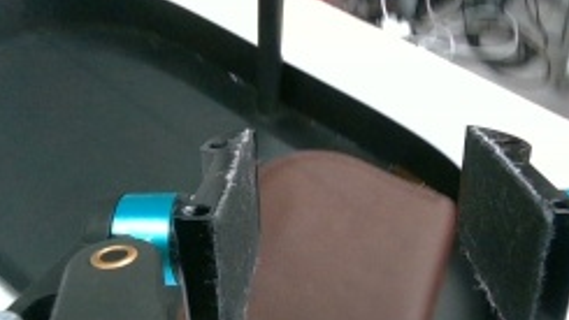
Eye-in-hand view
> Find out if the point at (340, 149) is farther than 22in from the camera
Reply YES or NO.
NO
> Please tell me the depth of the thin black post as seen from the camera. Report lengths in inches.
It's about 8.6in away.
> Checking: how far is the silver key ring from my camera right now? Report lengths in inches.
I can't tell, because I don't see any silver key ring.
